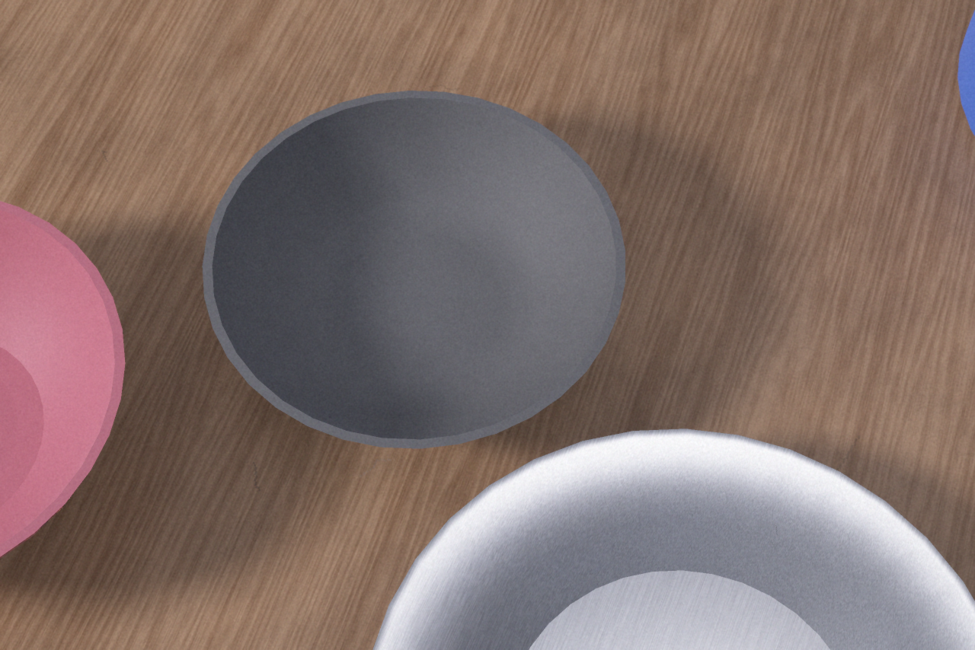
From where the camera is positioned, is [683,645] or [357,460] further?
[357,460]

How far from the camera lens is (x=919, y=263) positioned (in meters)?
0.555

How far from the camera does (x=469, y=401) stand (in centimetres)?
52.0

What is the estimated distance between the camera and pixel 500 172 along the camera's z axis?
1.812ft

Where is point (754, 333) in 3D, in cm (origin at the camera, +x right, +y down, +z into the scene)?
(8.6, 0.3, 54.1)

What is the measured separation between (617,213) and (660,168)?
2.4cm

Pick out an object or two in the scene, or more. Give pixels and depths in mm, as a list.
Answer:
- bowl (413, 269): 548 mm

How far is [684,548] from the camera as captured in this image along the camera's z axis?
0.496 metres

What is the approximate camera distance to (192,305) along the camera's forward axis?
0.545 meters

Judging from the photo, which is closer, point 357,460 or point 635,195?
point 357,460

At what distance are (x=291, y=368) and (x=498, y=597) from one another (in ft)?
0.322

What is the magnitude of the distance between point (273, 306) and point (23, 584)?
11.4 cm

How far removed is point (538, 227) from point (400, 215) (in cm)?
4.7

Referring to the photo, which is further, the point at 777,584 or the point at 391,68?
the point at 391,68

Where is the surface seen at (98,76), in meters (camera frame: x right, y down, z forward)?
(-0.138, -0.088, 0.592)

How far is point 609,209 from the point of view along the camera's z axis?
1.726 ft

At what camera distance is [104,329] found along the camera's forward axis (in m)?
0.501

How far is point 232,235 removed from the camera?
20.75 inches
